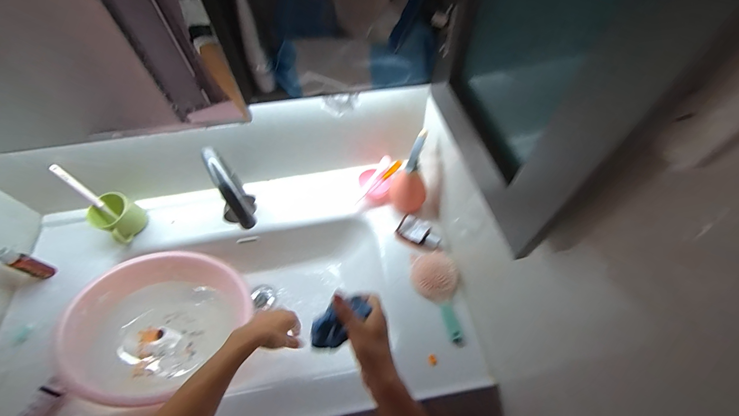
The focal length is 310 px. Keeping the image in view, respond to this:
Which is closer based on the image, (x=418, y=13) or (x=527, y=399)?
(x=418, y=13)

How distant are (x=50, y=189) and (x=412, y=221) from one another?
2.720 feet

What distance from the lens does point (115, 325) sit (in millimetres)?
659

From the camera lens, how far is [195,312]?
2.389 feet

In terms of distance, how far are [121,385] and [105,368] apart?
53 millimetres

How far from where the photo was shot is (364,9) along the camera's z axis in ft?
1.406

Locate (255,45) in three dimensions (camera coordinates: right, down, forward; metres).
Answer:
(-0.148, -0.212, 0.407)

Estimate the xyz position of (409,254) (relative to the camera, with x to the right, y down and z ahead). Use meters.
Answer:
(0.085, 0.099, 0.665)

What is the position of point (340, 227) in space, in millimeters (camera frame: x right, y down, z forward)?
(-68, 46, 745)

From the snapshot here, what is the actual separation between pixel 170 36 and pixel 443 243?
61.14 inches

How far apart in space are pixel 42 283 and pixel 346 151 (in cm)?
73.7

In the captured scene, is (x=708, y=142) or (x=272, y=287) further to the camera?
(x=272, y=287)

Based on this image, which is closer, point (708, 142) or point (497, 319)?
point (708, 142)

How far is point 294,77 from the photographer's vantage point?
1.458ft

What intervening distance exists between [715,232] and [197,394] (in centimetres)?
73.1

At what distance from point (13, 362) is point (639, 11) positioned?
1125 mm

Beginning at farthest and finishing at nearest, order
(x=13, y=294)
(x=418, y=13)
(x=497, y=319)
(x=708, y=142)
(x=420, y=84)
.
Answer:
(x=13, y=294)
(x=497, y=319)
(x=420, y=84)
(x=418, y=13)
(x=708, y=142)

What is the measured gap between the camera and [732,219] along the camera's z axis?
0.422 m

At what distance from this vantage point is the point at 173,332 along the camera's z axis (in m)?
0.700

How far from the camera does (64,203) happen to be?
77.2cm

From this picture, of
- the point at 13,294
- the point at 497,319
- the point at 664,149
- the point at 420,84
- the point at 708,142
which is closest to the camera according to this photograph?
the point at 708,142

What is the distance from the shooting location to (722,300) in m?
0.409

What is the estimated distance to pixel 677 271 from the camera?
0.467m
